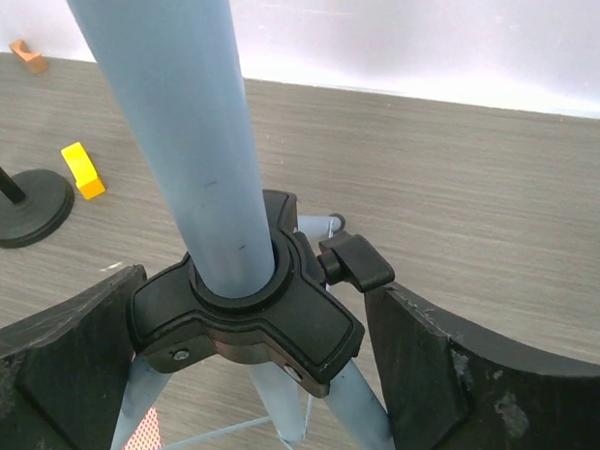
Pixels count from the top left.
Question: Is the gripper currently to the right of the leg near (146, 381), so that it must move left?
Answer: yes

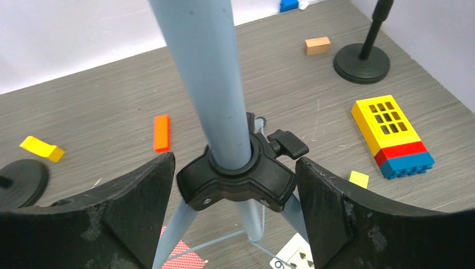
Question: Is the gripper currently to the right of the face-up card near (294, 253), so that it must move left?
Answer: no

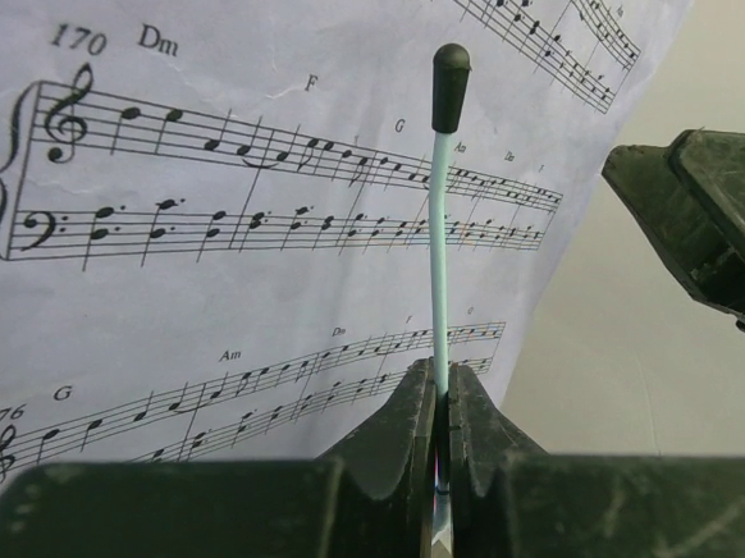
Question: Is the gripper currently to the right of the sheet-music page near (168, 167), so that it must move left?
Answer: yes

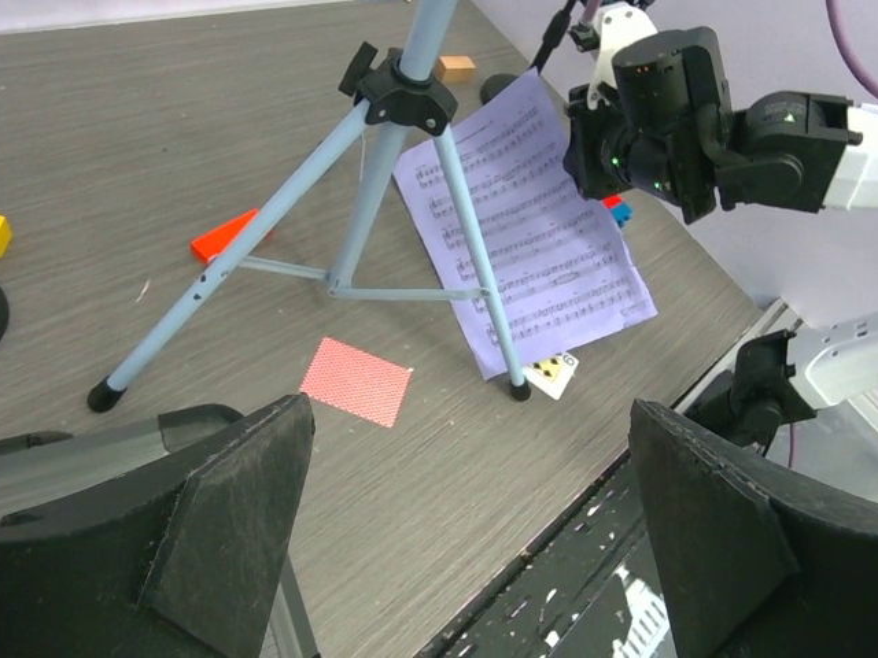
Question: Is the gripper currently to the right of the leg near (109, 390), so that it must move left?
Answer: yes

